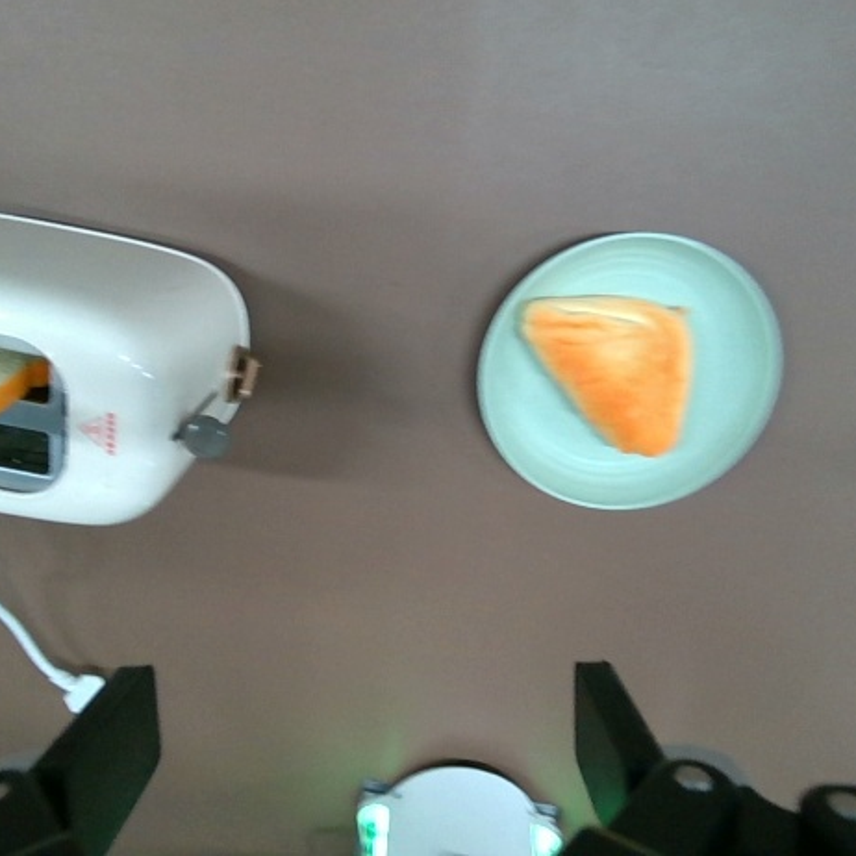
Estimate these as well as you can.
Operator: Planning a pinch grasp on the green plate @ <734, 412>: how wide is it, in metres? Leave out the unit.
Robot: 0.207
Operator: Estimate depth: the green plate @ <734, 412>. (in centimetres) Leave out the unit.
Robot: 50.0
